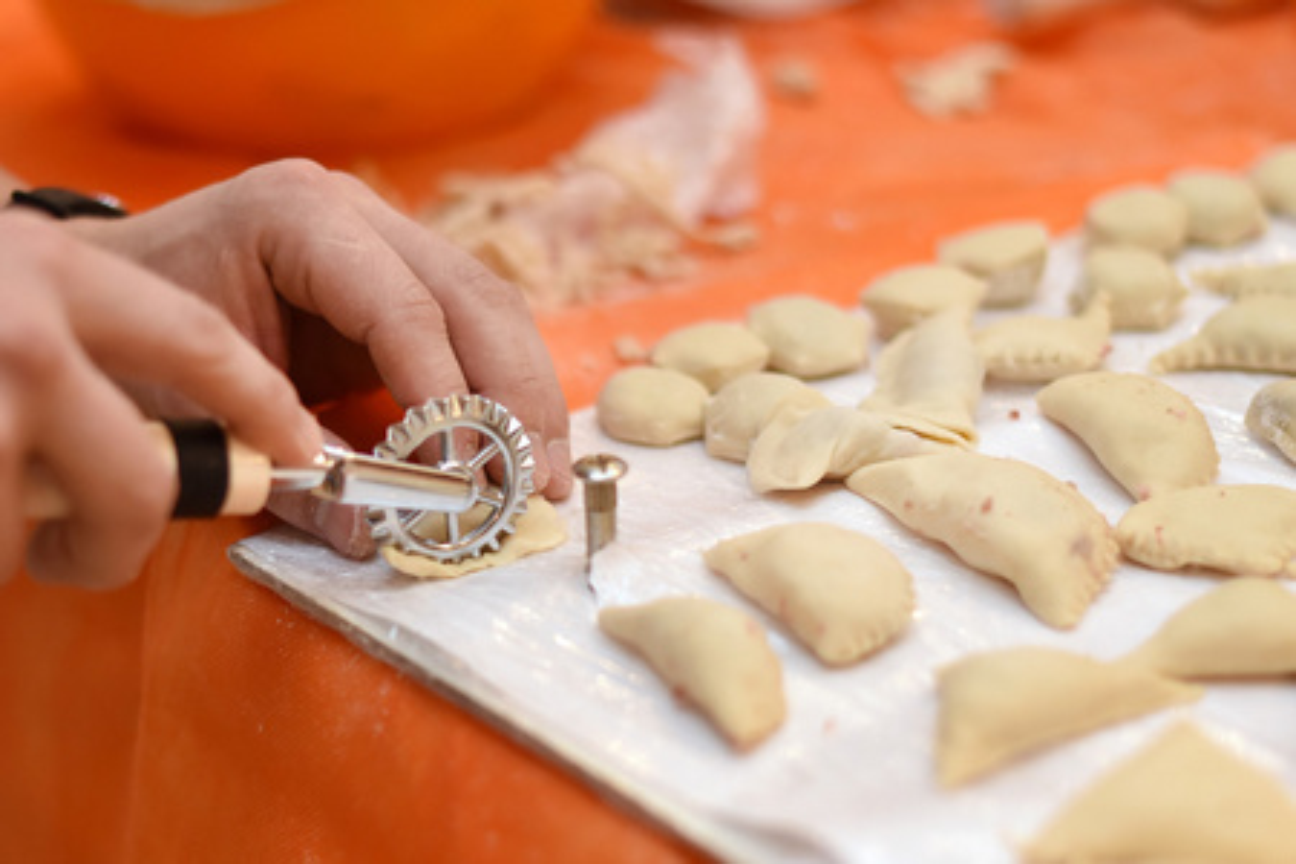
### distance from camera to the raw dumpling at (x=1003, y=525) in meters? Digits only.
0.567

